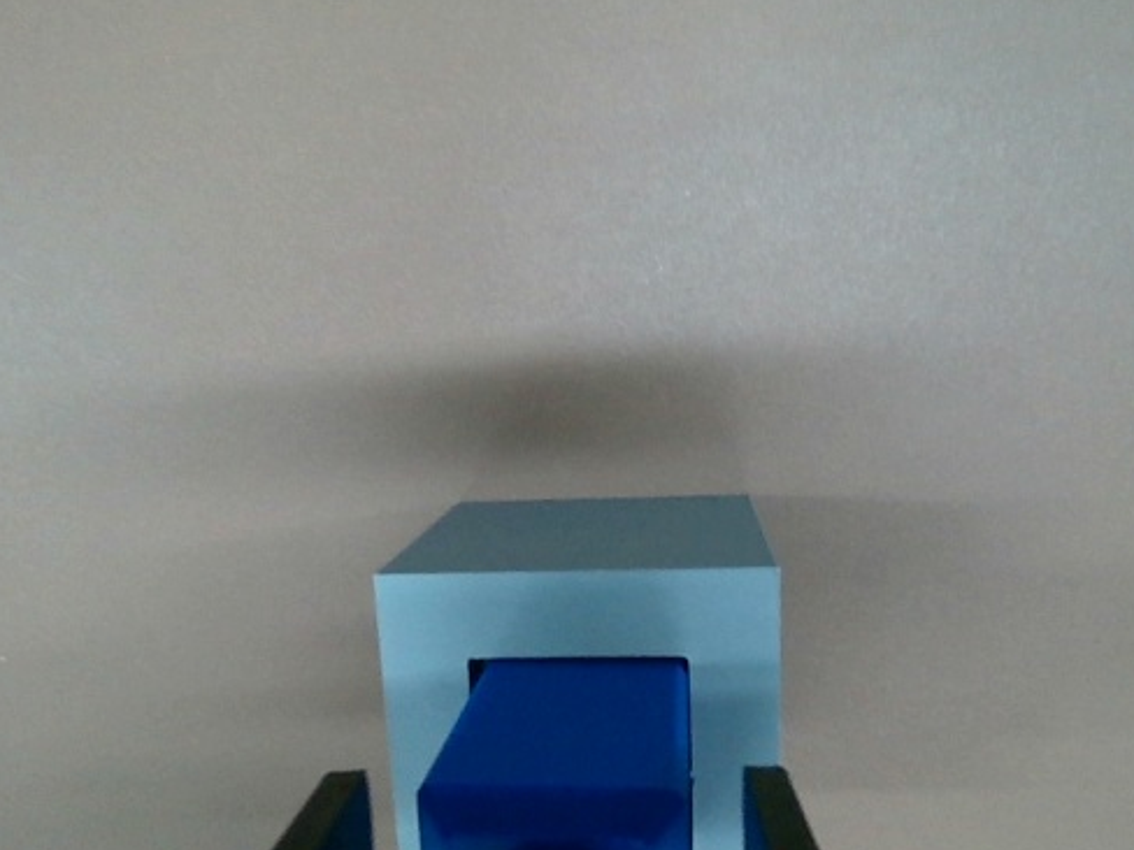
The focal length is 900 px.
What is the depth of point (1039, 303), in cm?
25.7
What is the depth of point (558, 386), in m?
0.269
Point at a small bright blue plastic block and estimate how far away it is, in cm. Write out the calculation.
Pixel: (554, 797)
Edge pixels: (424, 844), (688, 844)
Span in the image = 688 - 424 = 264 px
Real span ≈ 4.2 cm
Depth = focal length * real span / span in the image = 900 * 4.2 / 264 = 14.3 cm
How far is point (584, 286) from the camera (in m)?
0.263
